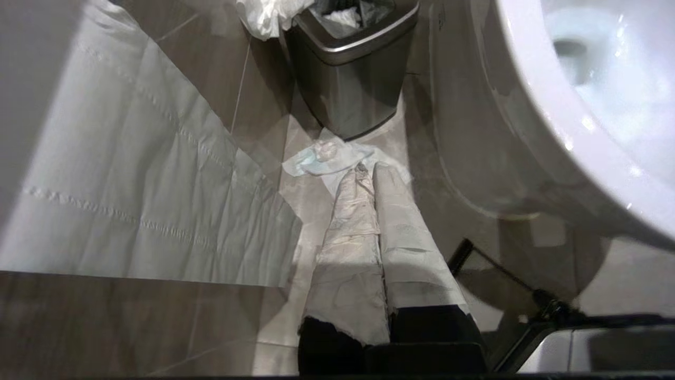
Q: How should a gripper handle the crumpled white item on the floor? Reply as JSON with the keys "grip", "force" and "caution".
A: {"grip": "pinch a raised fold between the fingertips", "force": "light", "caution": "treat it as dirty and keep it away from clean surfaces"}
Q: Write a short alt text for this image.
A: Gripper reaching toward litter on a bathroom floor
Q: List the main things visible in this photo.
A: toilet, trash bin, hanging white paper, crumpled litter, gripper fingers
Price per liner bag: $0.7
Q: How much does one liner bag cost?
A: $0.7
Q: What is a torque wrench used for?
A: It tightens a bolt or nut to a set amount of turning force.
Q: How far into the scene is the bowl @ x=548, y=121, counting from the camera in centimetres?
A: 30.5 cm, roughly.
